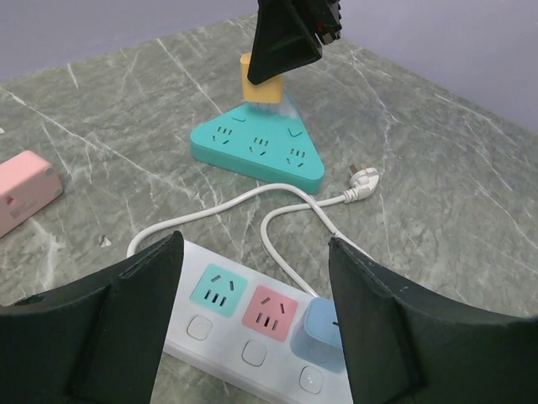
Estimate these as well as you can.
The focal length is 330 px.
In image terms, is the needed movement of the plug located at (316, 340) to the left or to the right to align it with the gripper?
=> left
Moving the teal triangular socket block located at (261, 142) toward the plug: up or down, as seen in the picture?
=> down
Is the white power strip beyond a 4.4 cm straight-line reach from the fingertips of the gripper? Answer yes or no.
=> yes
